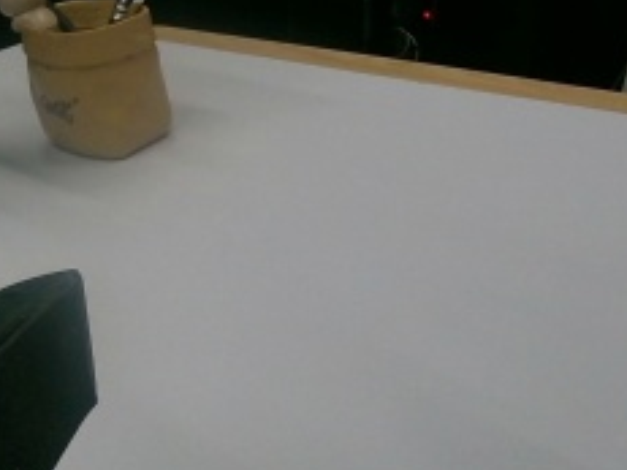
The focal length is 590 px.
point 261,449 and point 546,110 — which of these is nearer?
point 261,449

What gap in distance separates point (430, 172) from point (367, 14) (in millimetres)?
1429

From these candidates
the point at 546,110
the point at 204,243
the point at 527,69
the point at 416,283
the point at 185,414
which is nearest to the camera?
the point at 185,414

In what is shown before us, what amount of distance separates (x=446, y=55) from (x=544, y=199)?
1.743 meters

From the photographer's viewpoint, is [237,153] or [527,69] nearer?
[237,153]

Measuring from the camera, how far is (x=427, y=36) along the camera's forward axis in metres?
1.929

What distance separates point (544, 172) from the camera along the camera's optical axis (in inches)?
12.56

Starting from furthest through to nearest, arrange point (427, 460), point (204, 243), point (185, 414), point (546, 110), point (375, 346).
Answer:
1. point (546, 110)
2. point (204, 243)
3. point (375, 346)
4. point (185, 414)
5. point (427, 460)

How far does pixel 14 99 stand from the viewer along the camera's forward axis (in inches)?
18.13

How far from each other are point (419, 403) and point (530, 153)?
19.7cm

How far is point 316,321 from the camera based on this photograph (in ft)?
0.761

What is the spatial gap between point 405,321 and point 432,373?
28mm

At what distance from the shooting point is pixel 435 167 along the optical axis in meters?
0.332

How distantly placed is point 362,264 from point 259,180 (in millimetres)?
97

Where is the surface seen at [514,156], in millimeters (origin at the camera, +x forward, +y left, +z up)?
(337, -114, 44)

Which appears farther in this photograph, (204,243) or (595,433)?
(204,243)

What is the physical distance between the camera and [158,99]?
1.215 ft

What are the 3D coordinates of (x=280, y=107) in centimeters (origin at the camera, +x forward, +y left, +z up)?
(41.6, 2.2, 8.8)

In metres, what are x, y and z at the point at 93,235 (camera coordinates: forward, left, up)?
(0.294, 0.109, 0.000)

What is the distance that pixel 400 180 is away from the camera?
0.321 metres

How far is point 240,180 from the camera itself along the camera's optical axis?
0.331 m

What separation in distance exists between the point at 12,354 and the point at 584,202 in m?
0.284

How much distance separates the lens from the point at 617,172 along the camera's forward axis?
12.36 inches
